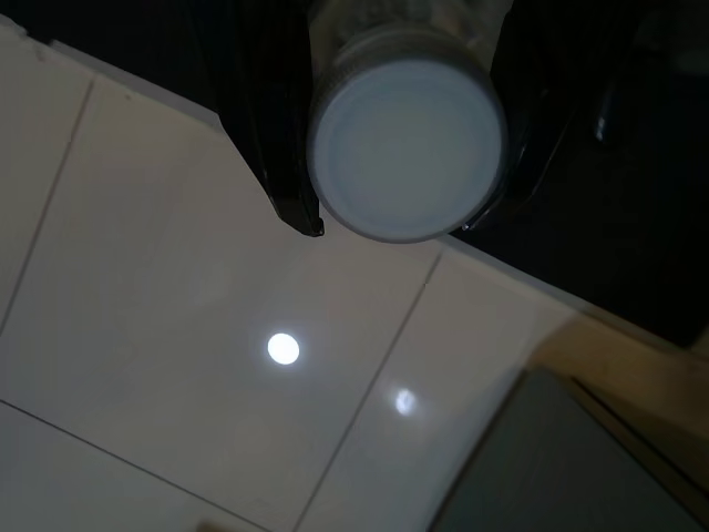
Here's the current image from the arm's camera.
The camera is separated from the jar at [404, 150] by 0.073m.
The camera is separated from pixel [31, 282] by 0.746m.
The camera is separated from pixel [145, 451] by 0.787m.
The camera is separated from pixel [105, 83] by 0.677m.
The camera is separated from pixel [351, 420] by 0.757m.
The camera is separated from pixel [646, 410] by 0.759m.
